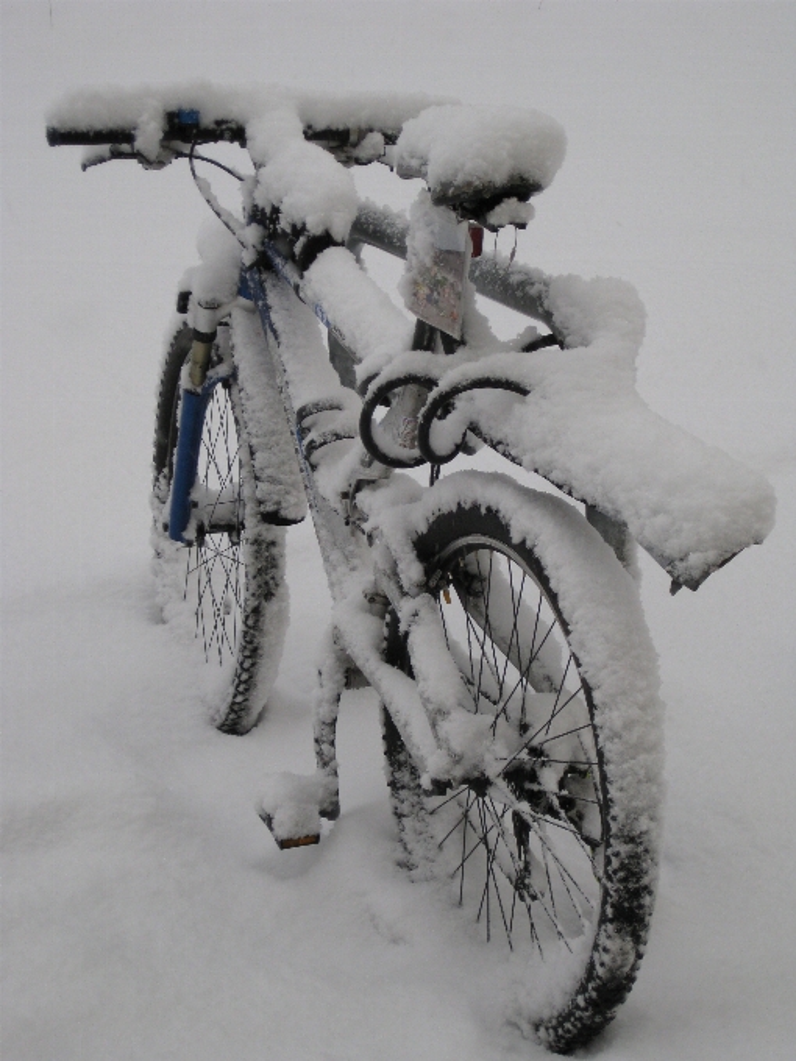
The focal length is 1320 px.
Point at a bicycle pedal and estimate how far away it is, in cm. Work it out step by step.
Location: (294, 809)
Endpoints: (284, 849), (302, 776)
Size in pixels = √((302 − 284)² + (849 − 776)²) = 75 px
Real size ≈ 9.4 cm
Depth = focal length × real size / size in pixels = 1320 × 9.4 / 75 = 165.4 cm
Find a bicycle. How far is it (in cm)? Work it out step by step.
Location: (461, 546)
Endpoints: (273, 94), (617, 1007)
Size in pixels = √((617 − 273)² + (1007 − 94)²) = 976 px
Real size ≈ 110.4 cm
Depth = focal length × real size / size in pixels = 1320 × 110.4 / 976 = 149.3 cm
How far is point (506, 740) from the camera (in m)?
1.419
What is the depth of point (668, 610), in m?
2.296
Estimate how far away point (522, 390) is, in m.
1.296
